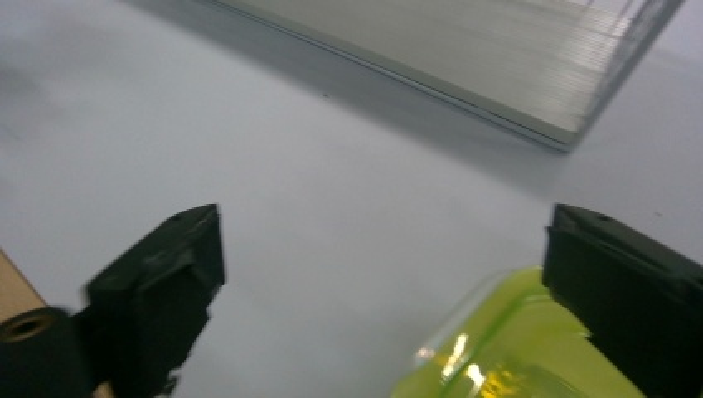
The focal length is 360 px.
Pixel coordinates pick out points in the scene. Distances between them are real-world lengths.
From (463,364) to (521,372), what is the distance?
24 mm

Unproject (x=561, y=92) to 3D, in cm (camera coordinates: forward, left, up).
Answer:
(23.0, -13.5, 6.8)

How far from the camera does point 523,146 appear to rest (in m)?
0.22

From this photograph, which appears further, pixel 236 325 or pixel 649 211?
pixel 649 211

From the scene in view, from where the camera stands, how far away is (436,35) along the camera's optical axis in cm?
26.9

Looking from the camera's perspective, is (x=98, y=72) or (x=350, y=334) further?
(x=98, y=72)

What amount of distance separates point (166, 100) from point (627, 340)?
28.3 cm

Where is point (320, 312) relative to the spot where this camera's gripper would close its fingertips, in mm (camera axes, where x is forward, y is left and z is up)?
(58, 23, -47)

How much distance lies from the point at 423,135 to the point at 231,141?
124 millimetres

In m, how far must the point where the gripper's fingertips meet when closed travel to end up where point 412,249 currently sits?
0.08

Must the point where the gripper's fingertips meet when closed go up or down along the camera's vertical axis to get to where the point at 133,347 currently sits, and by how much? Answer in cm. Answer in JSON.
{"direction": "down", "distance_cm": 1.8}

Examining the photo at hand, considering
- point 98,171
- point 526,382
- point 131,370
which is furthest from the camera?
point 98,171

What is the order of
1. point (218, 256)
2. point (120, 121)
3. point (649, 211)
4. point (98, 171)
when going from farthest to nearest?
1. point (120, 121)
2. point (98, 171)
3. point (649, 211)
4. point (218, 256)

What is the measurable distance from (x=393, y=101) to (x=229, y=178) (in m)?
0.12

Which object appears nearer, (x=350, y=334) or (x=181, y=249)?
(x=181, y=249)

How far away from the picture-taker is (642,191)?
203 millimetres

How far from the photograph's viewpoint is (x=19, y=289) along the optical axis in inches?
7.17

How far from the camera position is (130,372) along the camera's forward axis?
61mm

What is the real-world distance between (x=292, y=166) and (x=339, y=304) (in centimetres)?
9.0

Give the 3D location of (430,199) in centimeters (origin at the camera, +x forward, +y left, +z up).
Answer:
(20.4, -4.5, -0.1)

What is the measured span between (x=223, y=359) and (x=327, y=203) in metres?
0.09

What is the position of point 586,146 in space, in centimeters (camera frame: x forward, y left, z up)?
(22.3, -14.6, 3.2)

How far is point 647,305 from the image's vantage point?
2.49 inches

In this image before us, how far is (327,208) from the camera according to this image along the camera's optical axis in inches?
7.99

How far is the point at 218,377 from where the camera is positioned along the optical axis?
0.511 ft

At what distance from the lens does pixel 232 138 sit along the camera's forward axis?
0.23 metres

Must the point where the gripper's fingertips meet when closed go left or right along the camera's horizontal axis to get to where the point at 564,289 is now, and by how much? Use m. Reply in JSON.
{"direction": "right", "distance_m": 0.040}
